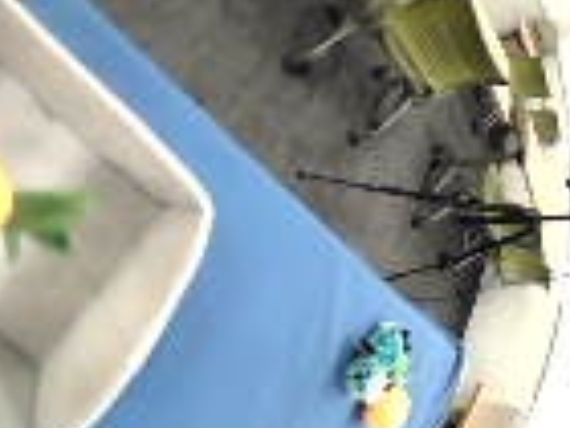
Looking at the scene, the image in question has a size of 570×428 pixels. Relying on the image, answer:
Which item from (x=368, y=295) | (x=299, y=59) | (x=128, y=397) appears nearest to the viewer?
(x=128, y=397)

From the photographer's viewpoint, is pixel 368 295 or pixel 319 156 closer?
pixel 368 295

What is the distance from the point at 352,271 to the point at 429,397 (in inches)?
20.28

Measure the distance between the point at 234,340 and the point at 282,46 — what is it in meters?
1.375

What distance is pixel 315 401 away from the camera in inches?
18.15

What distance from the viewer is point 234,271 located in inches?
14.43

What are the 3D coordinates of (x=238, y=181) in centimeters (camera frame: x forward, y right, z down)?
(37.2, -5.7, -3.9)

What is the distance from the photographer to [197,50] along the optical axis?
1093 millimetres

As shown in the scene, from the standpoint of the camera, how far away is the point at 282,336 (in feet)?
1.354

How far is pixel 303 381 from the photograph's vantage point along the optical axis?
0.441 meters

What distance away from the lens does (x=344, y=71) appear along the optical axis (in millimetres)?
1591

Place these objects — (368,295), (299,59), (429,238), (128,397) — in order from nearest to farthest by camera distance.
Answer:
(128,397) → (368,295) → (299,59) → (429,238)

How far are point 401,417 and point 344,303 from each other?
26.9 centimetres

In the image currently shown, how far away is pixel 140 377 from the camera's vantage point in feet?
1.006

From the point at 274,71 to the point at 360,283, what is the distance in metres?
1.128

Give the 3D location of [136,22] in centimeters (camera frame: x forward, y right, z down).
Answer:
(93.0, -54.5, -72.6)

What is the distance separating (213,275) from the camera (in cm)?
35.2

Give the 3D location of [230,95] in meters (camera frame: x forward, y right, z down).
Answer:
(1.185, -0.216, -0.484)

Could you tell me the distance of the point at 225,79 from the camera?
117.4cm

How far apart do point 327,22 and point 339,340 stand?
164.9cm

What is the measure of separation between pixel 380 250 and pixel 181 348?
5.125ft

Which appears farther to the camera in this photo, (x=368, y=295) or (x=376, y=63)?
(x=376, y=63)

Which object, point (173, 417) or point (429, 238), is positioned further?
point (429, 238)
